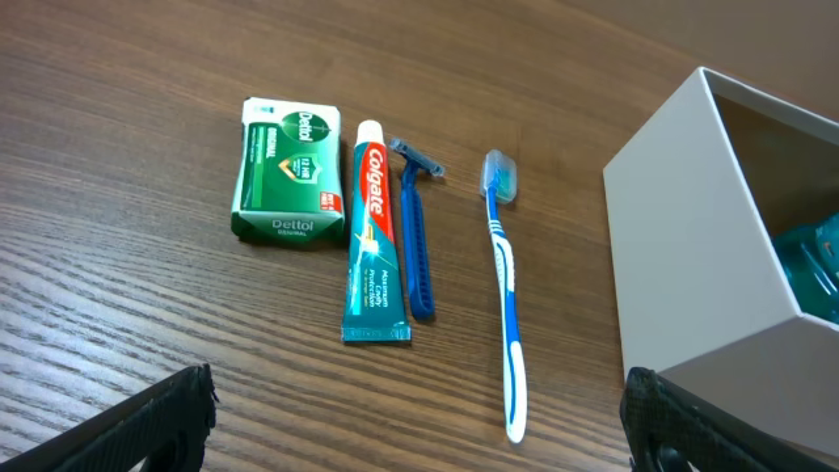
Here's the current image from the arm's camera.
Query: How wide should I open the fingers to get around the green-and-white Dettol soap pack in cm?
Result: 5.1
